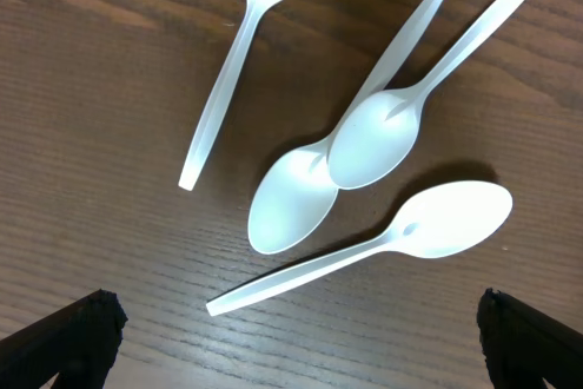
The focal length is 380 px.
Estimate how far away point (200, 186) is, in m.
0.21
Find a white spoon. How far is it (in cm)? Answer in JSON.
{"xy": [451, 216], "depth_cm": 19.6}
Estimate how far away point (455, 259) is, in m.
0.21
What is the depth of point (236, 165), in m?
0.21
